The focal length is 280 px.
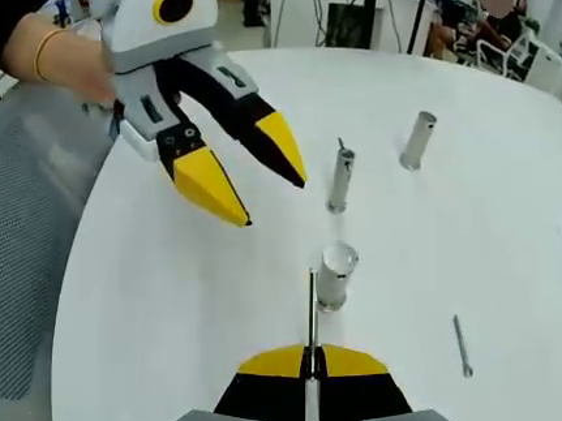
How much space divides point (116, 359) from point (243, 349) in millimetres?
104

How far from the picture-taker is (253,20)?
286.4 cm

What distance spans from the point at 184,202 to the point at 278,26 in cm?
173.3

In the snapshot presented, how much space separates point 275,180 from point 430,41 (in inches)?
86.99

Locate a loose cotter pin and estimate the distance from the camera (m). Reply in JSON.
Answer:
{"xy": [462, 346], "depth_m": 0.158}

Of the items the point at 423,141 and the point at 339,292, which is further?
the point at 423,141

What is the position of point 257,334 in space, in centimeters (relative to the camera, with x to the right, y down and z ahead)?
(-1.7, 8.6, 17.8)

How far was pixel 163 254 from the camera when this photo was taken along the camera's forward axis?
0.714 feet

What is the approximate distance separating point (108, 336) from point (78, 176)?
207 millimetres

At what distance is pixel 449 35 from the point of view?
1.490 meters

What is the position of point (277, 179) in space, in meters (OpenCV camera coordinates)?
(-0.004, -0.030, 0.265)

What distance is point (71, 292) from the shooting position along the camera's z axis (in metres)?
0.194

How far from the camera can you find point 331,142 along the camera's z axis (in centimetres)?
29.8

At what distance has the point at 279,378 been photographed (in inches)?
2.98

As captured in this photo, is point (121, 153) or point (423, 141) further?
point (121, 153)

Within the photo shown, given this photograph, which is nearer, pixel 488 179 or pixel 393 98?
pixel 488 179

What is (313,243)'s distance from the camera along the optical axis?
221mm

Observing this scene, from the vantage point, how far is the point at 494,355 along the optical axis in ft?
0.487
